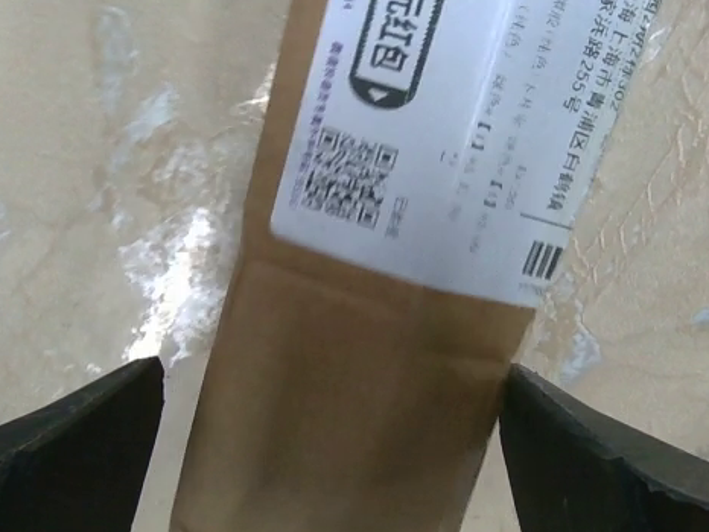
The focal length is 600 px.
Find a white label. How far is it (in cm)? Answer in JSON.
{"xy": [483, 35], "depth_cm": 10.7}
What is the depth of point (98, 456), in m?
0.11
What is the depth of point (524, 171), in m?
0.12
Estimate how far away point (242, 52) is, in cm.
18.4
